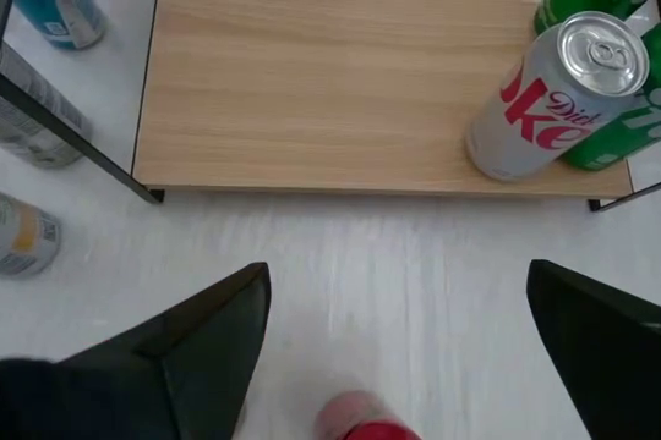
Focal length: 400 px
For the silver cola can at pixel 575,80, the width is 0.06 m.
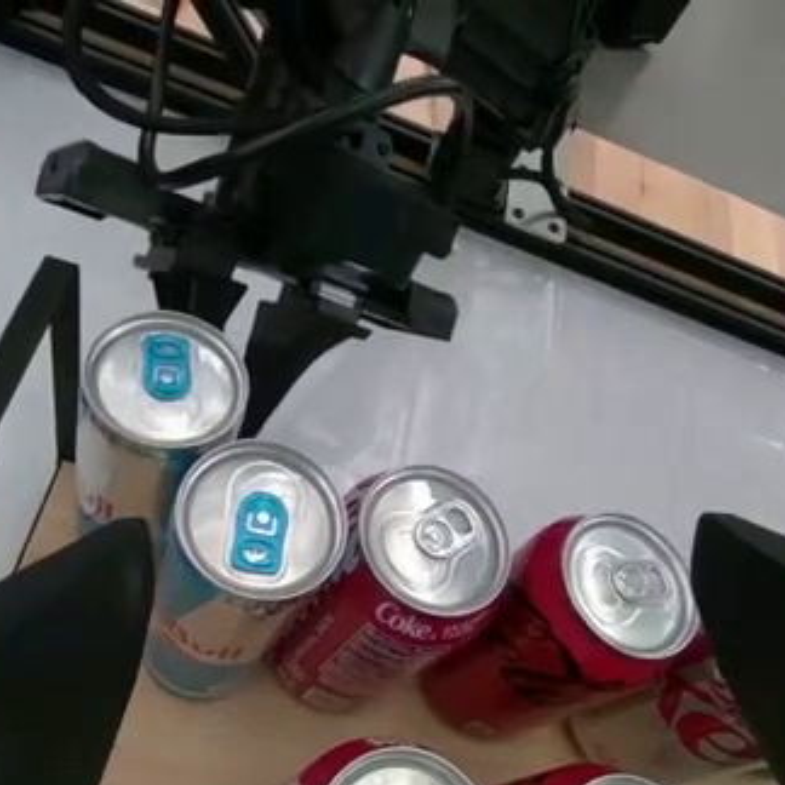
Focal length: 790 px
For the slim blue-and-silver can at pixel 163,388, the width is 0.05 m.
